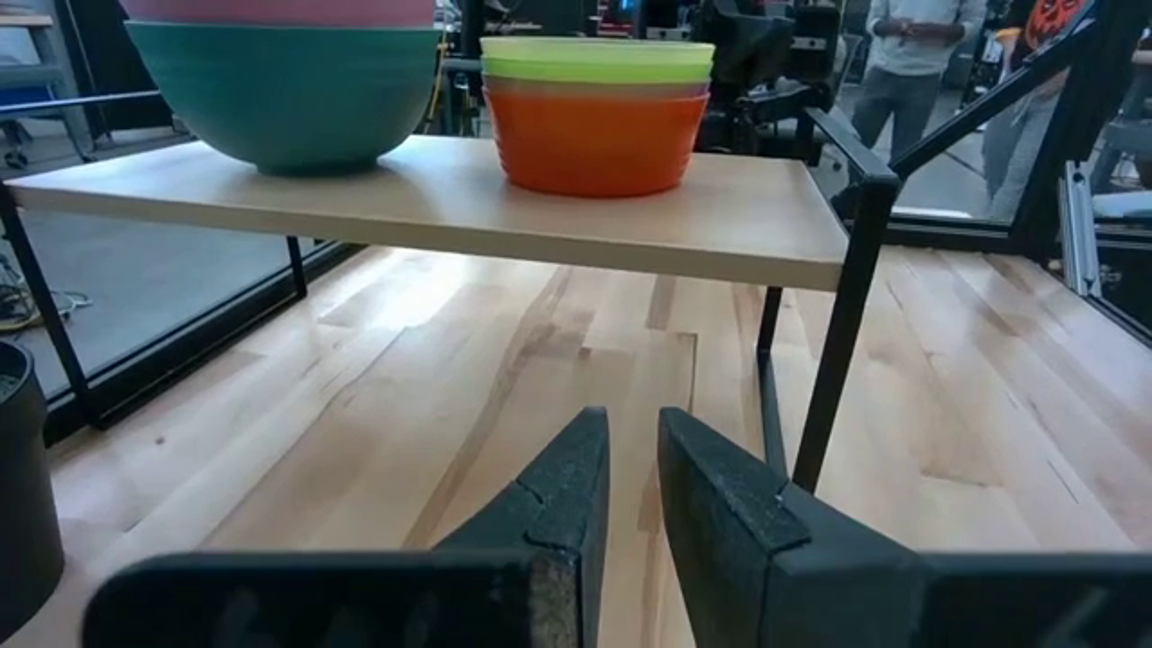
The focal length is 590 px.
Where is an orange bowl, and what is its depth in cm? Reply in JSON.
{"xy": [585, 146], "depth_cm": 26.3}
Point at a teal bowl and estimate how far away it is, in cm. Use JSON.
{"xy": [301, 98], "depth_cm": 27.0}
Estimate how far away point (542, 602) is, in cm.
3.7
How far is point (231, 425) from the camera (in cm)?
35.2
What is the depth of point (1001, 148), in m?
0.67
